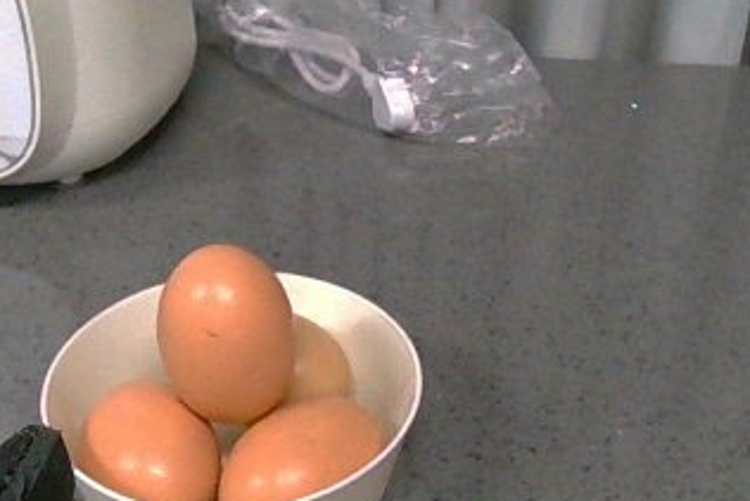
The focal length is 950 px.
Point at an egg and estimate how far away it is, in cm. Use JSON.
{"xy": [224, 305], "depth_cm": 28.2}
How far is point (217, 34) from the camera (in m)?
0.697
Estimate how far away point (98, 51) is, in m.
0.465
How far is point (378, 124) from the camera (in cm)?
58.0
